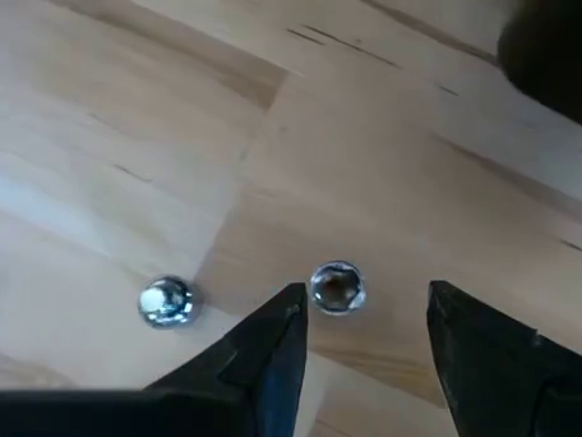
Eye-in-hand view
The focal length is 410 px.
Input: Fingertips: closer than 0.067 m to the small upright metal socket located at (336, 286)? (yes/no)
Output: Yes.
